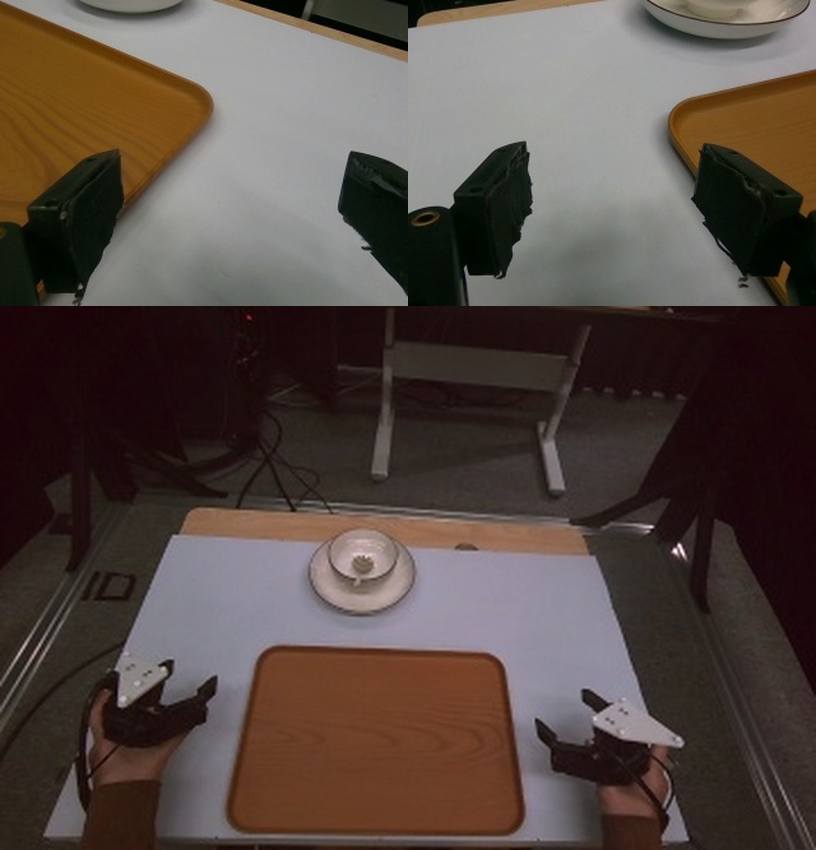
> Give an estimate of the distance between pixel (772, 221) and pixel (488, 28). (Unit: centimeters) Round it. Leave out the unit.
35
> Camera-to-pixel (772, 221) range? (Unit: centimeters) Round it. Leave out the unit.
7
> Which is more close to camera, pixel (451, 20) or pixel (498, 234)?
pixel (498, 234)
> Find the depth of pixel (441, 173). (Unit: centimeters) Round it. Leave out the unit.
18
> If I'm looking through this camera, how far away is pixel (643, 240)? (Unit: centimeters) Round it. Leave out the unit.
16
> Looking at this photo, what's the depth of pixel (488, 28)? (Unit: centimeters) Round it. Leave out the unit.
32
